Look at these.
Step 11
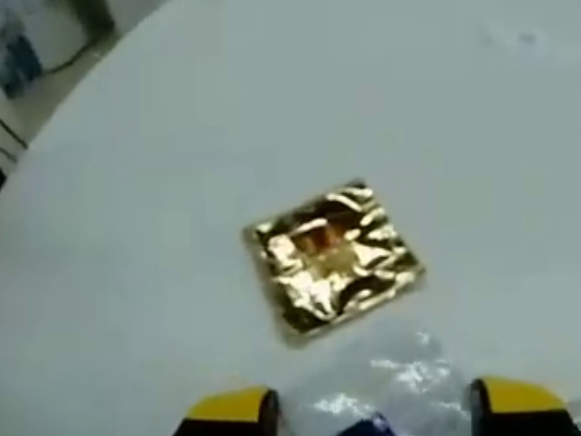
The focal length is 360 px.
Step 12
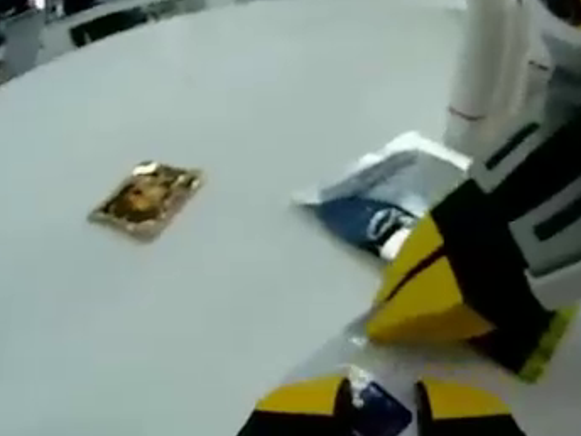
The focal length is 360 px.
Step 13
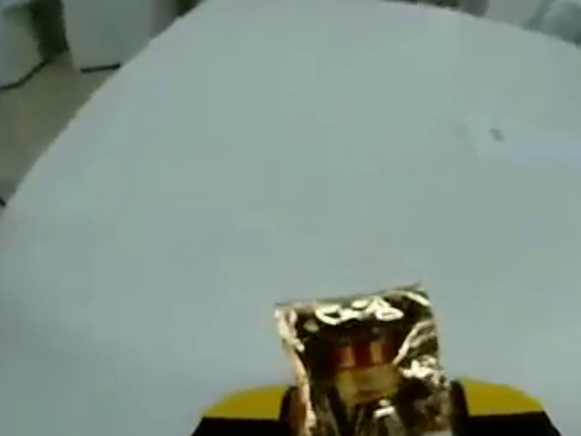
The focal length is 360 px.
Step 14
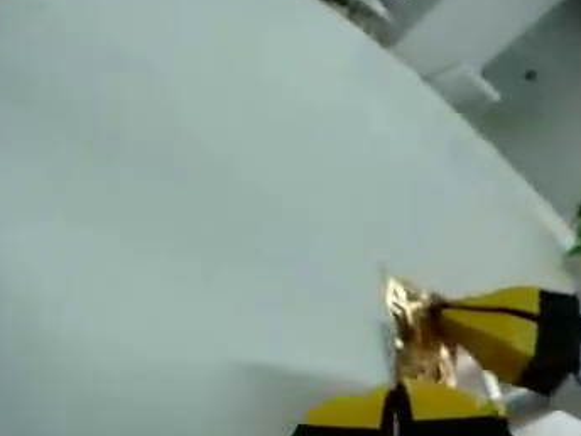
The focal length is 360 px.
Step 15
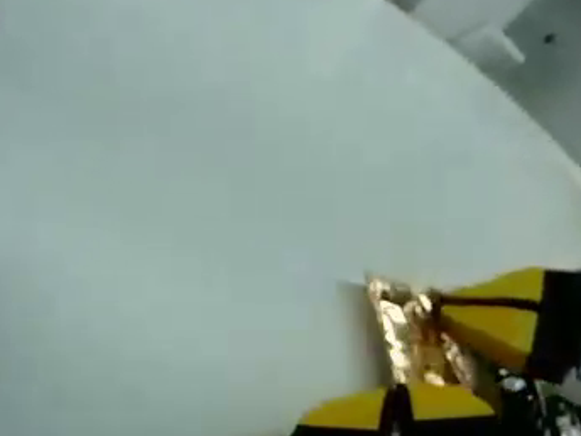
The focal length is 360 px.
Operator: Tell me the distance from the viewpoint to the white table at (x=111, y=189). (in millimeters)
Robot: 122
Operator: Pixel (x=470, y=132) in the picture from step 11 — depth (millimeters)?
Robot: 185
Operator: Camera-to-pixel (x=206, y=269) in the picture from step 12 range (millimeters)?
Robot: 175
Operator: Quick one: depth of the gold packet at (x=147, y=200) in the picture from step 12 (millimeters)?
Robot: 220
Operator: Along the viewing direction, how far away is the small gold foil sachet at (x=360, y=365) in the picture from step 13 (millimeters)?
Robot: 116
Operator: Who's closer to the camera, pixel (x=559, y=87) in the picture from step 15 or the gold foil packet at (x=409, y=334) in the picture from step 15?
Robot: gold foil packet at (x=409, y=334) in the picture from step 15
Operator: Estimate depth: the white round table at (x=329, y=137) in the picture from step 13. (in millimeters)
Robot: 316
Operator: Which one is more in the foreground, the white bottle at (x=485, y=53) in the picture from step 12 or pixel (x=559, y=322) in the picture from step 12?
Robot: pixel (x=559, y=322) in the picture from step 12
